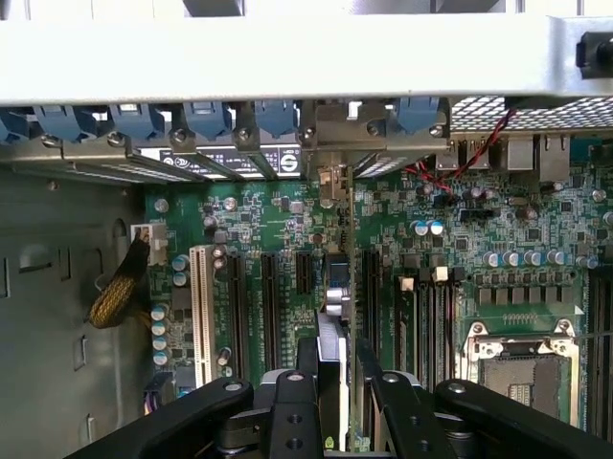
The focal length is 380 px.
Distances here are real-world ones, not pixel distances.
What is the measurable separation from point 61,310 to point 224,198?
104 mm

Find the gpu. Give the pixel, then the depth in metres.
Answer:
[331,330], 0.143 metres

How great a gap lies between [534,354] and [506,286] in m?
0.048

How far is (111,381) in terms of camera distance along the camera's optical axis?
0.199 meters

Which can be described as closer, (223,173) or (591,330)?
(223,173)

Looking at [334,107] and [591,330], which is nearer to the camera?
[334,107]

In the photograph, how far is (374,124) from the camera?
119 mm

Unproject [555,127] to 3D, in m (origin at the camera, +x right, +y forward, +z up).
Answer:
(0.127, 0.190, 0.054)

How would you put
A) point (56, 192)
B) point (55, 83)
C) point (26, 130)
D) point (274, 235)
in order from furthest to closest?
point (274, 235)
point (56, 192)
point (26, 130)
point (55, 83)

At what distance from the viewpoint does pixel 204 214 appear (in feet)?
0.755

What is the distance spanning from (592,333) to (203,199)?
256mm

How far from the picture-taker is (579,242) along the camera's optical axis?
0.235 metres

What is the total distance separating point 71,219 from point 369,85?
15.1 cm

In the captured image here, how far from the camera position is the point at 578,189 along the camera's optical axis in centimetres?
23.3

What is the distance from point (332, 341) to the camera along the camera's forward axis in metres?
0.136

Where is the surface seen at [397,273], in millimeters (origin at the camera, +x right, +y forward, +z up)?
(56, 234, -24)

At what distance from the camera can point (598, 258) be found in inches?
9.24

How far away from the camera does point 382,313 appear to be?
23.5 cm
